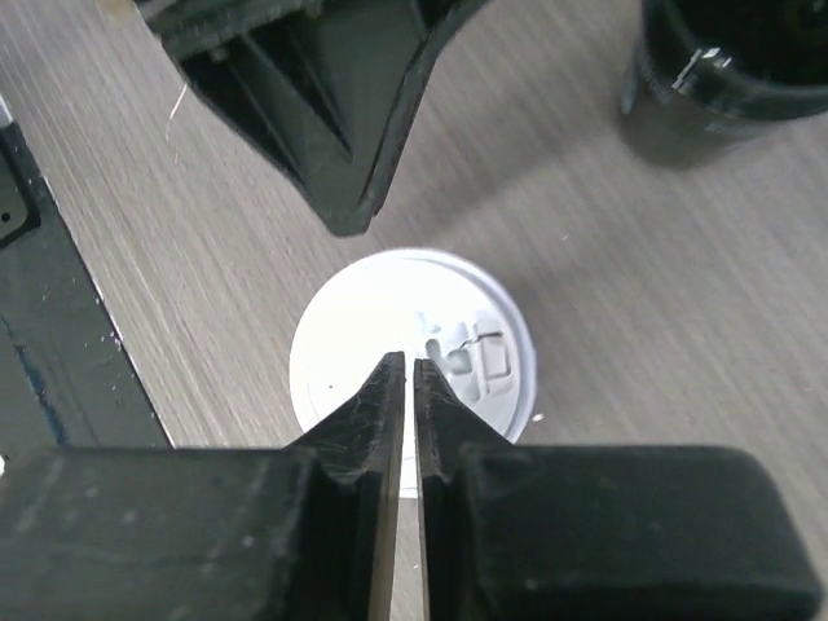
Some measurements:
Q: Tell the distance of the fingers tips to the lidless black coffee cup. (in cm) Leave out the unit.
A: 14
